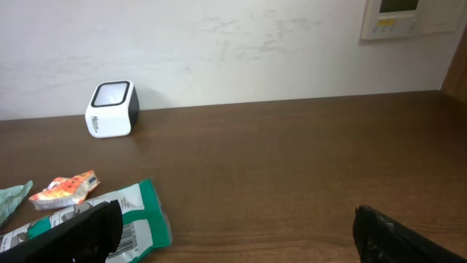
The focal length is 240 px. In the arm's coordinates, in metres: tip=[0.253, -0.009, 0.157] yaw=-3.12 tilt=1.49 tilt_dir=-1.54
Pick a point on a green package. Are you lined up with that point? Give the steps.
Green package: at (147, 234)
Where the gripper would land if it went straight down: below the image
Error right in the image ≈ -0.110 m
Error up in the image ≈ 0.113 m
Image right, in the arm's axes = (cos(yaw), sin(yaw)) = (cos(-3.12), sin(-3.12)) = (-1.000, -0.022)
Image up, in the arm's axes = (-sin(yaw), cos(yaw)) = (0.022, -1.000)
Move = error right × image right + error up × image up = -0.110 × (-1.000, -0.022) + 0.113 × (0.022, -1.000) = (0.112, -0.111) m
Target = tip + move = (0.253, -0.009) + (0.112, -0.111) = (0.365, -0.120) m
Distance to move = √(0.112² + (-0.111)²) = 0.158 m
Lined up (within 0.02 m)? 0.158 ≥ 0.02, so no
